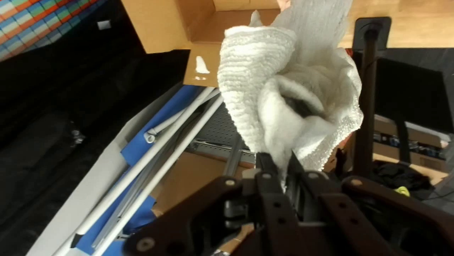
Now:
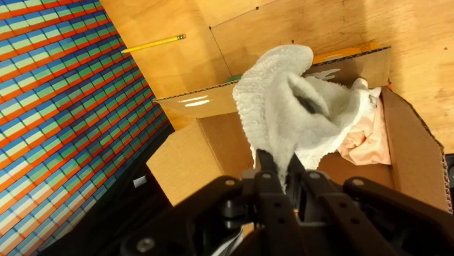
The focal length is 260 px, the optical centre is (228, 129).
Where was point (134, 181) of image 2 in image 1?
[99, 24]
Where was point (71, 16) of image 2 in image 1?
out of view
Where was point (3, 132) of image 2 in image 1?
out of view
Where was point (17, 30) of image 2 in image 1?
out of view
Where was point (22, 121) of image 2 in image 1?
out of view
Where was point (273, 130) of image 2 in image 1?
moved
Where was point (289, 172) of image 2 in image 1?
on the gripper
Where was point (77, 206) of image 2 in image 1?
[44, 35]
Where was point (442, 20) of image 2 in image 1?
out of view
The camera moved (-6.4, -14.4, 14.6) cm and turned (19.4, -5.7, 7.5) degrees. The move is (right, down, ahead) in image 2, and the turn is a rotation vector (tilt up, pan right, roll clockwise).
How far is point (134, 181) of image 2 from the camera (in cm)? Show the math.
Same point in image 1: (99, 24)
Lens distortion: small
Without the rotation = (99, 24) rotated by (-19.4, 5.7, -7.5) degrees = (131, 133)
Disparity in y = 133 − 181 = -48 px
Pixels from centre = 133 − 129 = 4 px
Depth = (focal length × move down − pixels from centre × move ahead) / disparity = (260 × (-14.4) − 4 × 14.6) / (-48) = (-3744 − 58.4) / (-48) = -3802.4 / (-48) = 79.2 cm
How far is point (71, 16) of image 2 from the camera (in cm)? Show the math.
Same point in image 1: out of view, so can't triangulate
Depth by eye ≈ 74.0 cm
